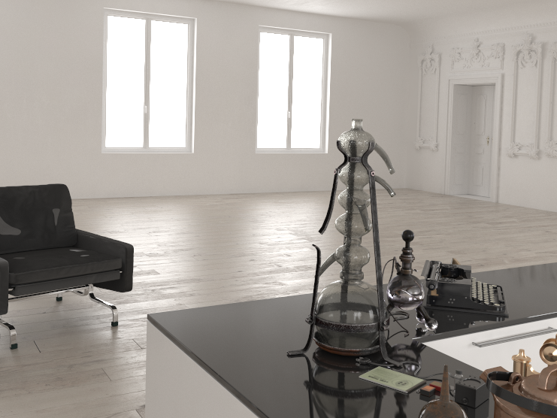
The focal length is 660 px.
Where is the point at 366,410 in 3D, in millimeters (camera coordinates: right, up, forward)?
(198, -450, 1521)

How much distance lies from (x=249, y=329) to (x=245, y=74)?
1173 cm

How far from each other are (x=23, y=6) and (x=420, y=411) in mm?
11499

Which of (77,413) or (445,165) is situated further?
(445,165)

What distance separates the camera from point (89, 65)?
11.9 meters

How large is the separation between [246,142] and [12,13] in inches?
193

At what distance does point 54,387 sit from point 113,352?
0.60 meters

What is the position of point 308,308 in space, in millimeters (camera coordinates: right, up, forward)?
(104, -340, 2313)

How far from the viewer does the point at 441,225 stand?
1011 cm

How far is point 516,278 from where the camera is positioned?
9.26 ft

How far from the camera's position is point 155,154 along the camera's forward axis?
12.7 metres

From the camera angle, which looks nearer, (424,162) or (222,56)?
(222,56)

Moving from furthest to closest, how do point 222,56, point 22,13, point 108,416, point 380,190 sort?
1. point 380,190
2. point 222,56
3. point 22,13
4. point 108,416

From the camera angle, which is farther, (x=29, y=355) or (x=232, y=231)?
(x=232, y=231)

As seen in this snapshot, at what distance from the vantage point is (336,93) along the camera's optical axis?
14473 millimetres

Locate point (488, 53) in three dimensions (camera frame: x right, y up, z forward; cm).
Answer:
(430, 316, 1320)

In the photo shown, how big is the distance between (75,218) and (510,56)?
8626 millimetres

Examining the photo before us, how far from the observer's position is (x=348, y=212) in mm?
1858

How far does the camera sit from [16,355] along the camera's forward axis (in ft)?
14.2

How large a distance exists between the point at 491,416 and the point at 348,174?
2.30 ft

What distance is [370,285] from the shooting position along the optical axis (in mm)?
1895

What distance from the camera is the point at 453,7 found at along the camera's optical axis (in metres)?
12.6

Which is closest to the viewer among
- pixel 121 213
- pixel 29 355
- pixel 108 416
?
pixel 108 416
